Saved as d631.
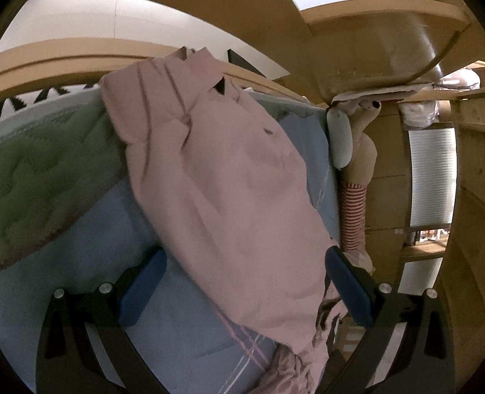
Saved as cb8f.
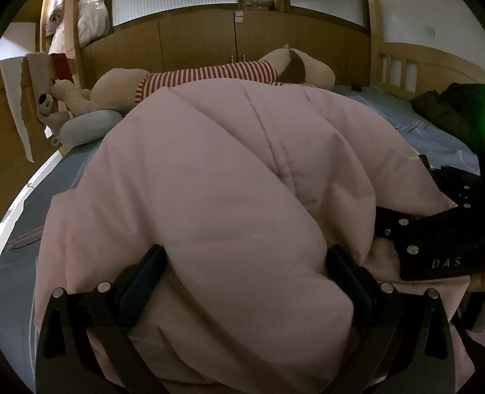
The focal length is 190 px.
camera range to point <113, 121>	527 mm.
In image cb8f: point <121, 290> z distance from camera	64 mm.
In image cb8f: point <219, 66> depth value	629 mm.
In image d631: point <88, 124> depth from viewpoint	80 mm.
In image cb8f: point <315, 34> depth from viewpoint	798 mm.
